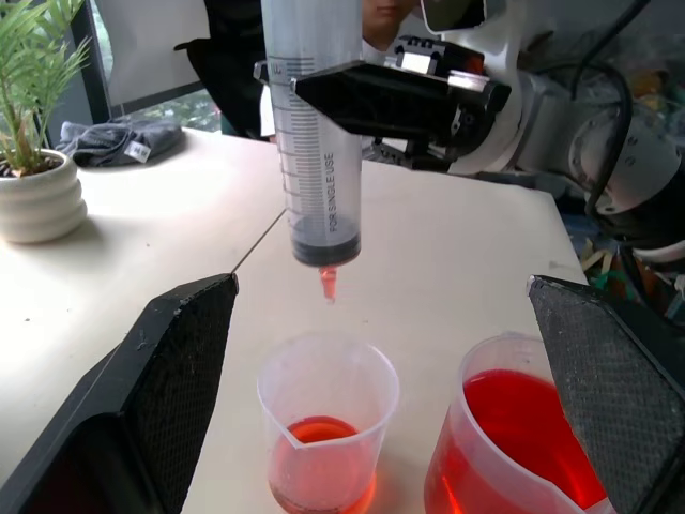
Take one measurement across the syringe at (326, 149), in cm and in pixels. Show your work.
True size ≈ 3.9 cm
Endpoints: (278, 149), (360, 149)
Apparent size = 360 − 278 = 82 px
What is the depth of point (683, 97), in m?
1.284
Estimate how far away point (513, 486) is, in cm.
18.9
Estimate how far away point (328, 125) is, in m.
0.191
